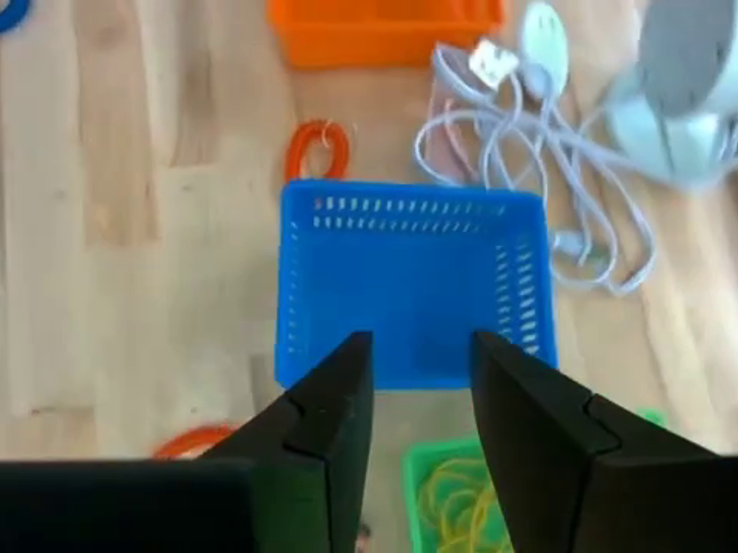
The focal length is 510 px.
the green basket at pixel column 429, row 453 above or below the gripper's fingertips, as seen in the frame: below
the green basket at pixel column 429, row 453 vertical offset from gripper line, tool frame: down 12.2 centimetres
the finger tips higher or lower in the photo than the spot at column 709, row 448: higher
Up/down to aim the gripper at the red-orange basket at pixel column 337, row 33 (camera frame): up
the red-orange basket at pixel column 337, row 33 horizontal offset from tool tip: left 4.1 centimetres
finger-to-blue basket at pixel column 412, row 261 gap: 22.8 centimetres
